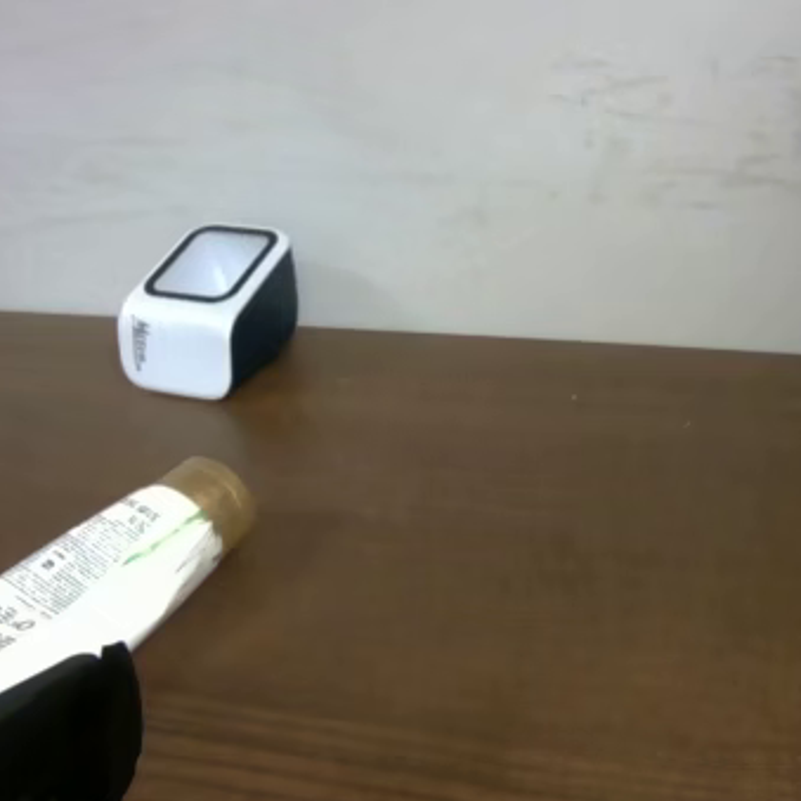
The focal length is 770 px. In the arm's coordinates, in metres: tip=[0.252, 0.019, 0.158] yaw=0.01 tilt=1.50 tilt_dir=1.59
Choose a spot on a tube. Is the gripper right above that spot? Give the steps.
Tube: at (88, 594)
Where the gripper would land: below the image
Offset right in the image ~ -0.165 m
Offset up in the image ~ 0.165 m
Image right, in the arm's axes = (cos(yaw), sin(yaw)) = (cos(0.01), sin(0.01)) = (1.000, 0.010)
Image up, in the arm's axes = (-sin(yaw), cos(yaw)) = (-0.010, 1.000)
Move = offset right * image right + offset up * image up = -0.165 * (1.000, 0.010) + 0.165 * (-0.010, 1.000) = (-0.167, 0.163) m
Target = tip + move = (0.252, 0.019) + (-0.167, 0.163) = (0.085, 0.182) m
Distance to move = sqrt((-0.167)**2 + 0.163**2) = 0.233 m
Lined up (within 0.02 m)? 0.233 >= 0.02, so no
